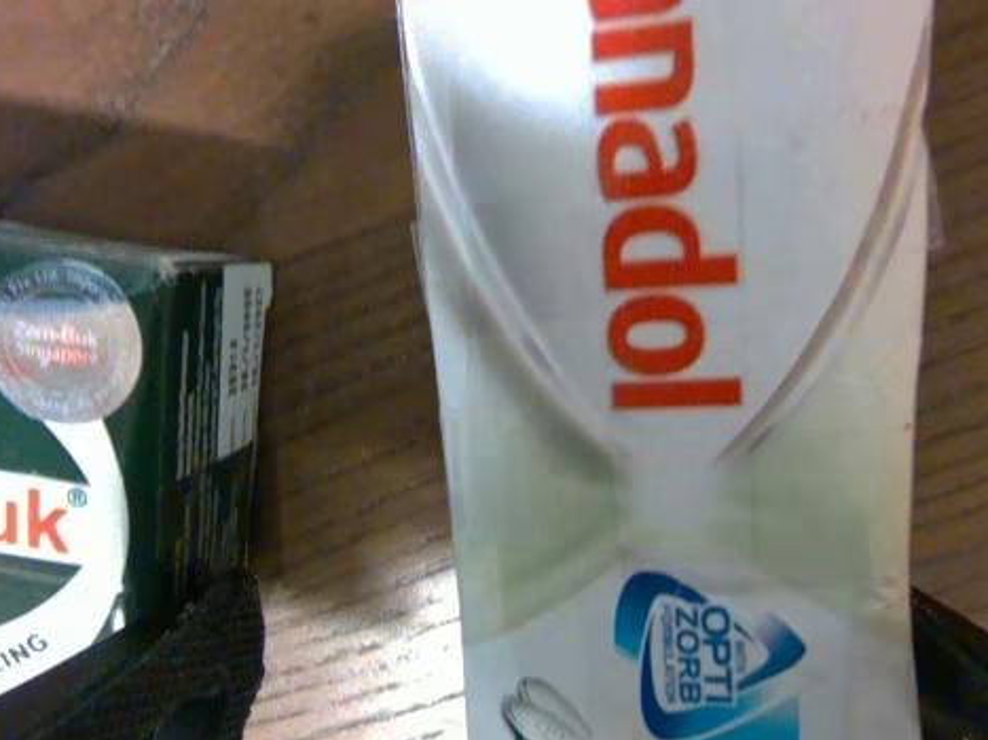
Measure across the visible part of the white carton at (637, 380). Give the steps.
Actual size ~ 4.4 cm
Edge pixels: (438, 380), (915, 380)
Size in the image = 915 - 438 = 477 px
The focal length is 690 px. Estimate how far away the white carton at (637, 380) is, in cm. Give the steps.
Distance from the camera = focal length * actual size / size in the image = 690 * 4.4 / 477 = 6.4 cm
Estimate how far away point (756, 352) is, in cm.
6.1
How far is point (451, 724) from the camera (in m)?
0.106
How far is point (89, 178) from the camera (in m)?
0.096
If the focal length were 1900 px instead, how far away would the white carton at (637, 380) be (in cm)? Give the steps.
Distance from the camera = focal length * actual size / size in the image = 1900 * 4.4 / 477 = 17.5 cm
